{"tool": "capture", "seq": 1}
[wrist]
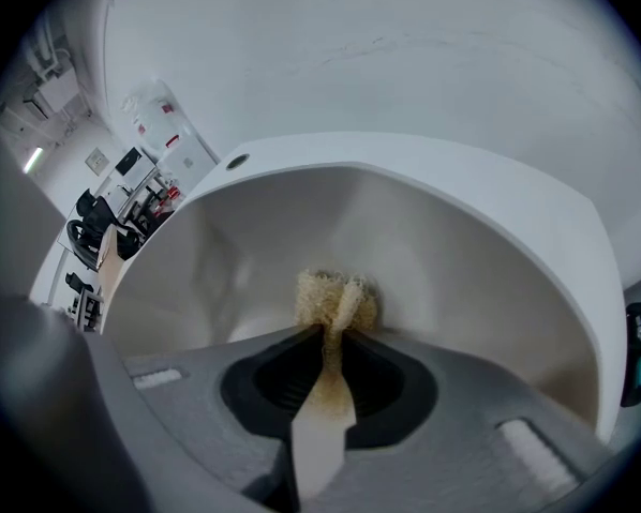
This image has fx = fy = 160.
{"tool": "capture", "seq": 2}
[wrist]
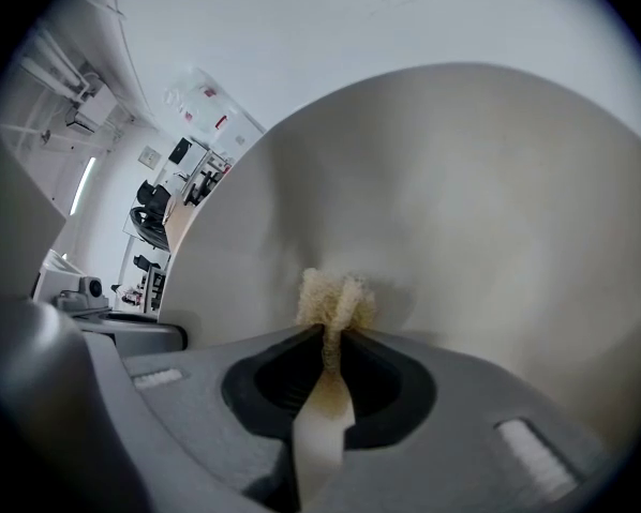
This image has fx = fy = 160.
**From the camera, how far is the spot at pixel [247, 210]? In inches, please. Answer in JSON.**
{"value_in": 4.8}

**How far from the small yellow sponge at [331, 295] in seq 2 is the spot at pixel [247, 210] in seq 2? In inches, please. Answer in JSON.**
{"value_in": 3.7}

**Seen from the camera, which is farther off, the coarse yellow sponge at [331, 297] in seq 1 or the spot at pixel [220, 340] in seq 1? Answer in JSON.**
{"value": "spot at pixel [220, 340] in seq 1"}

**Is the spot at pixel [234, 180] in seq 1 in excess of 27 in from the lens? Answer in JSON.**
{"value": false}

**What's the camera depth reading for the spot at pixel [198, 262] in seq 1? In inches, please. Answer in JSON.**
{"value_in": 5.0}

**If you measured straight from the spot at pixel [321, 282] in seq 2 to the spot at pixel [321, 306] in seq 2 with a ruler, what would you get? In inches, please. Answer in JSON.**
{"value_in": 0.7}

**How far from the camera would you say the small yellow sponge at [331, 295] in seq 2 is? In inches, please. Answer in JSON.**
{"value_in": 4.7}

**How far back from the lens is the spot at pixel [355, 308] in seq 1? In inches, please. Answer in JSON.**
{"value_in": 4.4}

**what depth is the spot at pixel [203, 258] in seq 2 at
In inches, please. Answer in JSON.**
{"value_in": 4.9}

